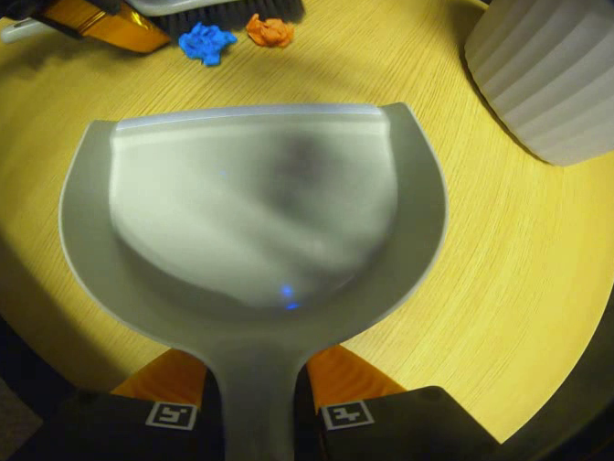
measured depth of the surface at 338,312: 146 mm
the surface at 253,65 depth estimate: 208 mm
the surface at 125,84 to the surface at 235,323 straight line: 239 mm
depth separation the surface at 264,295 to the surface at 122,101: 25 mm
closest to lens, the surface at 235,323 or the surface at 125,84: the surface at 235,323
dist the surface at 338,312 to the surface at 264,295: 45 mm
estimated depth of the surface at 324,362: 114 mm
